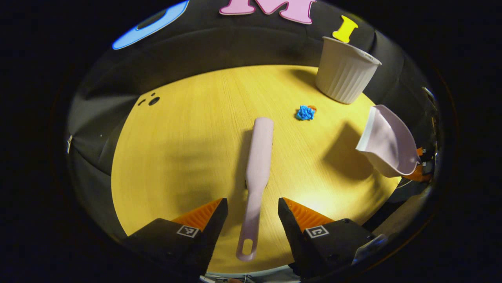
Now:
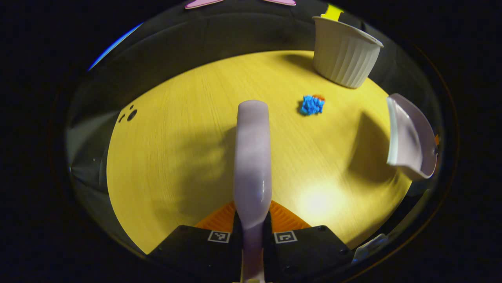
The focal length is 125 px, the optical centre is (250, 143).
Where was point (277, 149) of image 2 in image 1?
[274, 140]
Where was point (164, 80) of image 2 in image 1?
[188, 76]
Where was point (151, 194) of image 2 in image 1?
[166, 165]
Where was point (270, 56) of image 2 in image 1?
[280, 69]
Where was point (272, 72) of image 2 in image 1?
[280, 84]
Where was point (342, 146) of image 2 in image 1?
[326, 145]
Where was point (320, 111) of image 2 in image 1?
[311, 118]
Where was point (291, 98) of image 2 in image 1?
[291, 106]
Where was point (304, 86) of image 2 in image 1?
[303, 98]
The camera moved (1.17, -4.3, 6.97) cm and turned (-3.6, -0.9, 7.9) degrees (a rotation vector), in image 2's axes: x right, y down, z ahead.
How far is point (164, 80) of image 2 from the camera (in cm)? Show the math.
Match in image 1: (188, 76)
Lens distortion: too large to triangulate
Depth by eye ≈ 31.0 cm
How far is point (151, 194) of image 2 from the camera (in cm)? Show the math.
Match in image 1: (166, 165)
Lens distortion: too large to triangulate
Depth by eye ≈ 15.8 cm
